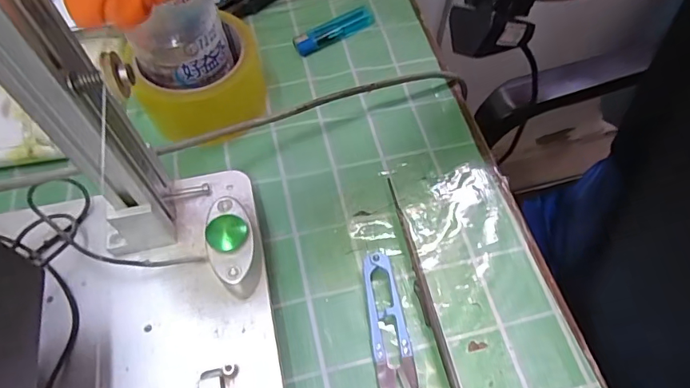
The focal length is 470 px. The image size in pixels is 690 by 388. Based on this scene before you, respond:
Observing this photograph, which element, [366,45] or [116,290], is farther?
[366,45]

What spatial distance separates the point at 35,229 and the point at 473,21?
316 millimetres

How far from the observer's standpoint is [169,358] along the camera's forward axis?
0.27 m

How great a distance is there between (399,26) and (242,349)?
321mm

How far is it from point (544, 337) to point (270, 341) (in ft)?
0.56

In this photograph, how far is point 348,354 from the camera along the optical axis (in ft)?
0.93

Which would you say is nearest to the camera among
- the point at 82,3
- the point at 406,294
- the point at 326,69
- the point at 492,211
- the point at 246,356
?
the point at 82,3

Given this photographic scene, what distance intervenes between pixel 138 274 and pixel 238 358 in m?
0.09

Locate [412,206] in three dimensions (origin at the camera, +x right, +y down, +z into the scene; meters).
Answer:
(0.050, 0.010, 0.339)

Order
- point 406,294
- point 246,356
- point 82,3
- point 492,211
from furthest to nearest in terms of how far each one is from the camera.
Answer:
point 492,211 → point 406,294 → point 246,356 → point 82,3

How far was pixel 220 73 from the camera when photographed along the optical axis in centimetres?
35.9

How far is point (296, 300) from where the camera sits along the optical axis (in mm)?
303

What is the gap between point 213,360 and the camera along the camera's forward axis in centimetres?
26.4

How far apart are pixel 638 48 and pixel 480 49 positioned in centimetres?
25.5

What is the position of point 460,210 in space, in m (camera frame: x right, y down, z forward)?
(0.085, 0.012, 0.335)

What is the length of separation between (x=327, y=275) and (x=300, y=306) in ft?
0.09

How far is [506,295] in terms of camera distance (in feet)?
0.99

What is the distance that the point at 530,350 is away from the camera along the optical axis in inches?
11.06

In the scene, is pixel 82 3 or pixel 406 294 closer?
pixel 82 3

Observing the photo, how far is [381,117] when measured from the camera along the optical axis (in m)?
0.39

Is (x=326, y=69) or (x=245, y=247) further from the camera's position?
(x=326, y=69)

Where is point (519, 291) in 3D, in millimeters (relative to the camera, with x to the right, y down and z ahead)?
(117, 65, 303)

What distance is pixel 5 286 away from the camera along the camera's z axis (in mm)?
219
